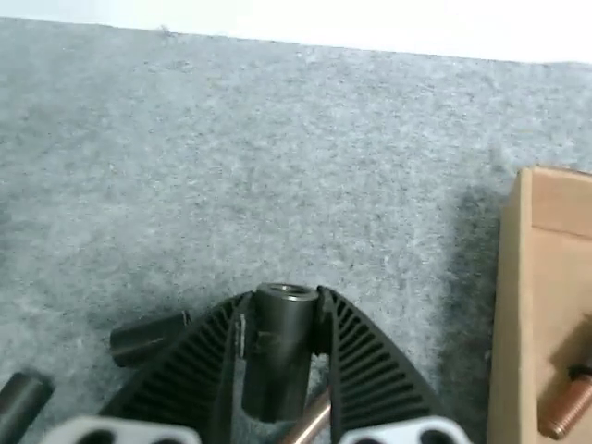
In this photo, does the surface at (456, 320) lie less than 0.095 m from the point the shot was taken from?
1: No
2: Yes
1: No
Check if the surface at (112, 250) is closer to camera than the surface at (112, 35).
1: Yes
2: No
1: Yes
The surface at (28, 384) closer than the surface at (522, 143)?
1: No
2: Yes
2: Yes
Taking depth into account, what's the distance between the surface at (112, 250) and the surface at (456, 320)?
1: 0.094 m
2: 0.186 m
2: 0.186 m
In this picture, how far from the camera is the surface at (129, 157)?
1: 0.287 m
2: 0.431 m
1: 0.287 m
